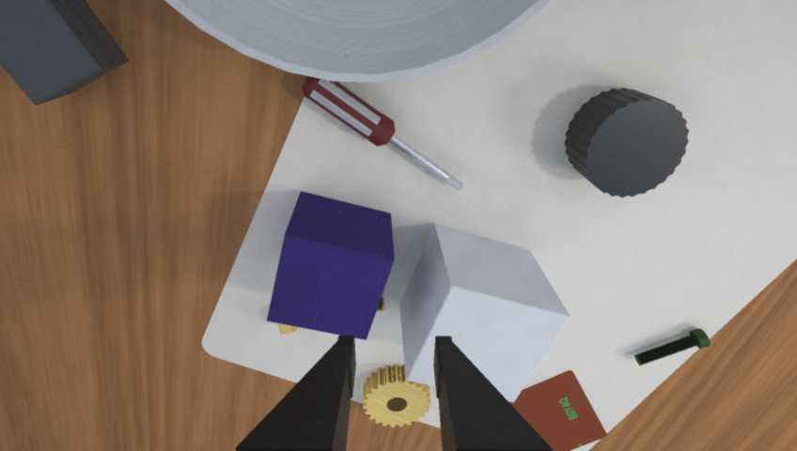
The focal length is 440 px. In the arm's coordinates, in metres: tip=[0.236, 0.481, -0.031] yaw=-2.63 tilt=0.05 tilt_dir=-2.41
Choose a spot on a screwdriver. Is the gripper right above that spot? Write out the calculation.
Screwdriver: pixel (366, 120)
Going straight down, the gripper lands at: (389, 271)
Offset right in the picture ≈ -0.009 m
Offset up in the picture ≈ 0.061 m
Picture right, in the arm's axes = (cos(yaw), sin(yaw)) = (cos(-2.63), sin(-2.63)) = (-0.872, -0.490)
Picture up, in the arm's axes = (-sin(yaw), cos(yaw)) = (0.490, -0.872)
Move = offset right * picture right + offset up * picture up = -0.009 * (-0.872, -0.490) + 0.061 * (0.490, -0.872) = (0.038, -0.049) m
Goal = tip + move = (0.236, 0.481) + (0.038, -0.049) = (0.274, 0.432) m
Distance to move = sqrt(0.038^2 + (-0.049)^2) = 0.062 m
Lined up (within 0.02 m)? 0.062 >= 0.02, so no
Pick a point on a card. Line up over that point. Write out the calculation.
Card: pixel (560, 412)
Going straight down, the gripper lands at: (389, 271)
Offset right in the picture ≈ 0.130 m
Offset up in the picture ≈ -0.165 m
Picture right, in the arm's axes = (cos(yaw), sin(yaw)) = (cos(-2.63), sin(-2.63)) = (-0.872, -0.490)
Picture up, in the arm's axes = (-sin(yaw), cos(yaw)) = (0.490, -0.872)
Move = offset right * picture right + offset up * picture up = 0.130 * (-0.872, -0.490) + (-0.165) * (0.490, -0.872) = (-0.194, 0.080) m
Goal = tip + move = (0.236, 0.481) + (-0.194, 0.080) = (0.042, 0.561) m
Distance to move = sqrt((-0.194)^2 + 0.080^2) = 0.210 m
Lined up before moving (within 0.02 m)? 0.210 >= 0.02, so no
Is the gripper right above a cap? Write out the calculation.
Cap: pixel (626, 141)
Going straight down, the gripper lands at: (389, 271)
Offset right in the picture ≈ 0.111 m
Offset up in the picture ≈ 0.053 m
Picture right, in the arm's axes = (cos(yaw), sin(yaw)) = (cos(-2.63), sin(-2.63)) = (-0.872, -0.490)
Picture up, in the arm's axes = (-sin(yaw), cos(yaw)) = (0.490, -0.872)
Move = offset right * picture right + offset up * picture up = 0.111 * (-0.872, -0.490) + 0.053 * (0.490, -0.872) = (-0.071, -0.101) m
Goal = tip + move = (0.236, 0.481) + (-0.071, -0.101) = (0.165, 0.380) m
Distance to move = sqrt((-0.071)^2 + (-0.101)^2) = 0.123 m
Lined up (within 0.02 m)? 0.123 >= 0.02, so no
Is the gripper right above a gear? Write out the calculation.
Gear: pixel (392, 387)
Going straight down, the gripper lands at: (389, 271)
Offset right in the picture ≈ 0.002 m
Offset up in the picture ≈ -0.116 m
Picture right, in the arm's axes = (cos(yaw), sin(yaw)) = (cos(-2.63), sin(-2.63)) = (-0.872, -0.490)
Picture up, in the arm's axes = (-sin(yaw), cos(yaw)) = (0.490, -0.872)
Move = offset right * picture right + offset up * picture up = 0.002 * (-0.872, -0.490) + (-0.116) * (0.490, -0.872) = (-0.059, 0.100) m
Goal = tip + move = (0.236, 0.481) + (-0.059, 0.100) = (0.177, 0.581) m
Distance to move = sqrt((-0.059)^2 + 0.100^2) = 0.116 m
Lined up (within 0.02 m)? 0.116 >= 0.02, so no
